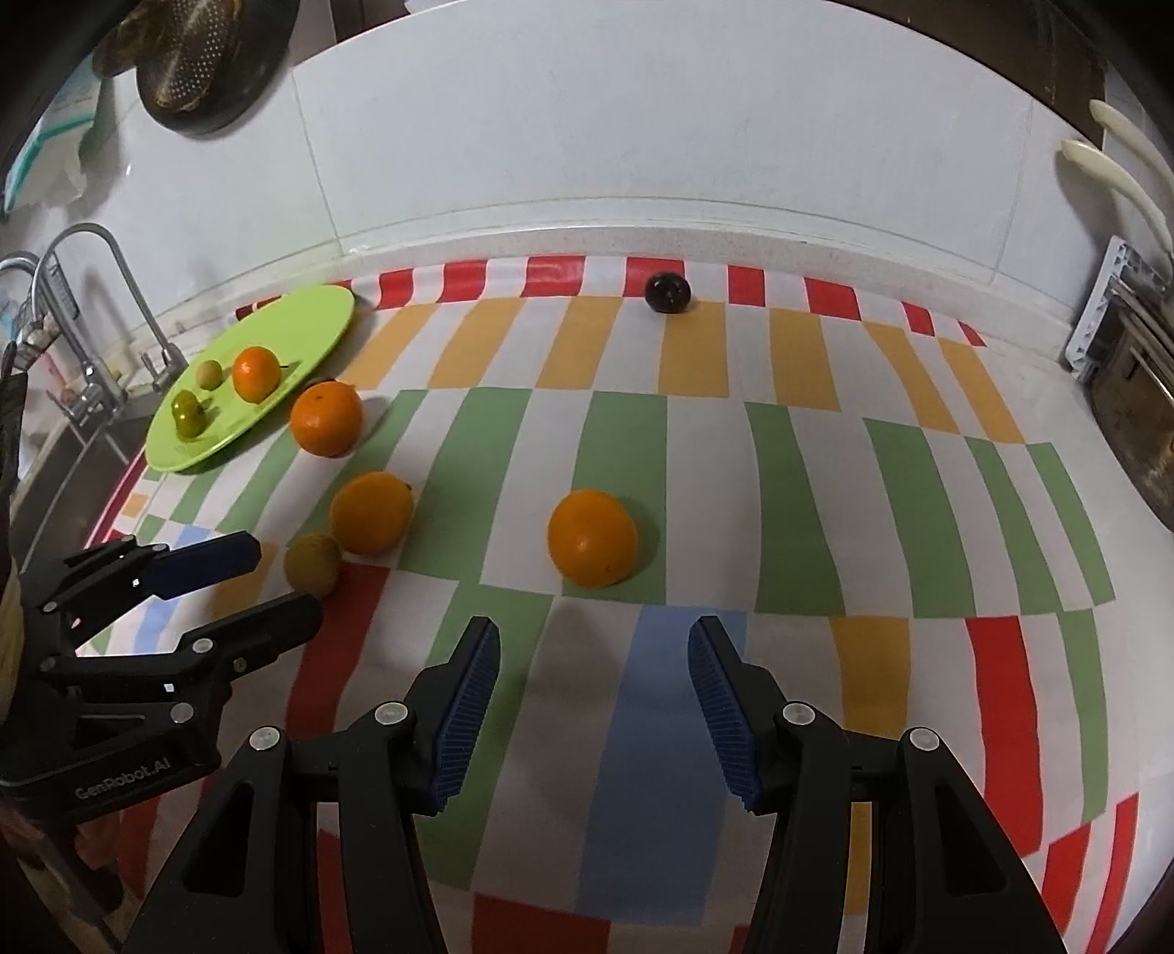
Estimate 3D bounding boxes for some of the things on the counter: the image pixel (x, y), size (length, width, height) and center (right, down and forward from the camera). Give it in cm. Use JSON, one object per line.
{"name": "orange fruit", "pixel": [593, 541], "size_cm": [3.0, 2.7, 2.6], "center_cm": [0.2, 2.5, 15.6]}
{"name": "orange fruit", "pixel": [371, 513], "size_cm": [3.7, 2.5, 2.7], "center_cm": [-8.7, 1.7, 17.1]}

